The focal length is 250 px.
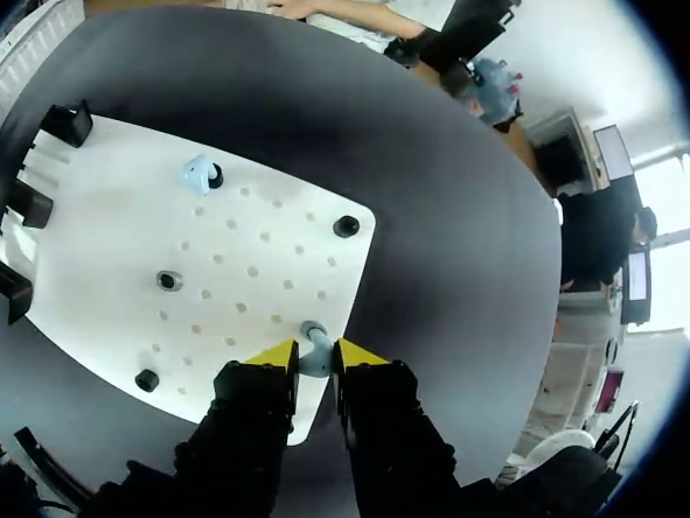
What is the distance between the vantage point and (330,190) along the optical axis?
15.1cm

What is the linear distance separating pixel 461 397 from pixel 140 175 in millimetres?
298

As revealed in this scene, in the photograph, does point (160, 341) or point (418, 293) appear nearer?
point (160, 341)

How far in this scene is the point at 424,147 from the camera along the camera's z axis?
0.187 metres

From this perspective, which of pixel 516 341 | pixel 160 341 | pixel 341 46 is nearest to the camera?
pixel 160 341

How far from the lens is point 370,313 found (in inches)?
6.04

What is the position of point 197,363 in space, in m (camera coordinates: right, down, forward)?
(-0.078, 0.058, 0.108)

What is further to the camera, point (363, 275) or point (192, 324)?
point (363, 275)

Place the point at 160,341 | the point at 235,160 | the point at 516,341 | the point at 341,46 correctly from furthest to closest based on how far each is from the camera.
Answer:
the point at 516,341
the point at 341,46
the point at 235,160
the point at 160,341

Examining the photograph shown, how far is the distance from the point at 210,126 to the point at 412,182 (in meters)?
0.149

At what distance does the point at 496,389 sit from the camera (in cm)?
20.4

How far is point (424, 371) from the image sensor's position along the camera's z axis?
0.166 meters

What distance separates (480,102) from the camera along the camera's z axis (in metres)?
1.219

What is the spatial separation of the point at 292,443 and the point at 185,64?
28.9 cm

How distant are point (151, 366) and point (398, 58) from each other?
750mm

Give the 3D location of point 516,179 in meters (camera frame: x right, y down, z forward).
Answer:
(0.223, -0.100, 0.250)

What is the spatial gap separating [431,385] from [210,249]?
0.598 ft

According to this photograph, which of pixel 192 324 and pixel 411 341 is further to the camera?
pixel 411 341

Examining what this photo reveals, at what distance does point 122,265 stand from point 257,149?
0.355 feet

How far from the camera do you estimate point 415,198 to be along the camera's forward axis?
0.176m

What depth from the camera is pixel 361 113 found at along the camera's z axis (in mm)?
168

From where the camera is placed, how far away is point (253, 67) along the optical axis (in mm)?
140

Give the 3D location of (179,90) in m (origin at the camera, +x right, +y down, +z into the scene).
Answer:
(-0.118, -0.124, 0.118)
